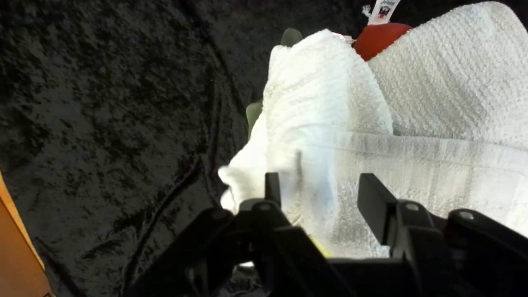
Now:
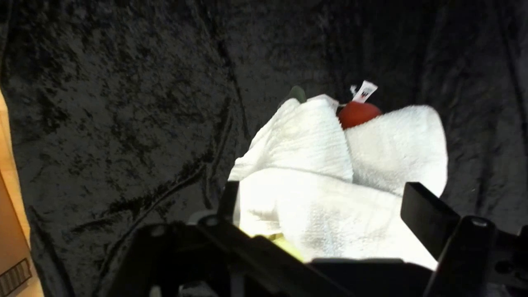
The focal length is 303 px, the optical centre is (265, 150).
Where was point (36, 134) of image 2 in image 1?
[23, 158]
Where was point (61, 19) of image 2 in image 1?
[15, 23]
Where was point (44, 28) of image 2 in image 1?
[3, 39]
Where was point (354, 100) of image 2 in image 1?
[371, 22]
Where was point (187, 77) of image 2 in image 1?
[158, 55]
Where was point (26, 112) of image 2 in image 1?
[8, 136]
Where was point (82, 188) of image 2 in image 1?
[82, 209]
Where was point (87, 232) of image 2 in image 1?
[99, 257]
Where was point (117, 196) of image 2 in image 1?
[119, 212]
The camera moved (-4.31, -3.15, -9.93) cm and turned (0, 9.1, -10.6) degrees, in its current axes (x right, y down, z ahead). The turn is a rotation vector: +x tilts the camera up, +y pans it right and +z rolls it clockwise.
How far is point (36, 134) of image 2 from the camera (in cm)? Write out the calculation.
Match in image 1: (23, 158)
Lens distortion: small
Corrected for the turn = (23, 158) rotated by (0, -9.1, 10.6) degrees = (-65, 103)
Parallax in x = -65 - 36 = -101 px
Pixels from centre = -65 - 265 = -330 px
Depth = (focal length * move right - pixels from centre * move ahead) / parallax = (303 * (-4.31) - (-330) * (-9.93)) / (-101) = (-1305.93 - 3276.9) / (-101) = -4582.83 / (-101) = 45.4 cm
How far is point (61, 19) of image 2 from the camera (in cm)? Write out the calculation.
Match in image 1: (15, 23)
Lens distortion: small
Corrected for the turn = (15, 23) rotated by (0, -9.1, 10.6) degrees = (-44, -53)
Parallax in x = -44 - 61 = -105 px
Pixels from centre = -44 - 265 = -309 px
Depth = (focal length * move right - pixels from centre * move ahead) / parallax = (303 * (-4.31) - (-309) * (-9.93)) / (-105) = (-1305.93 - 3068.37) / (-105) = -4374.3 / (-105) = 41.7 cm
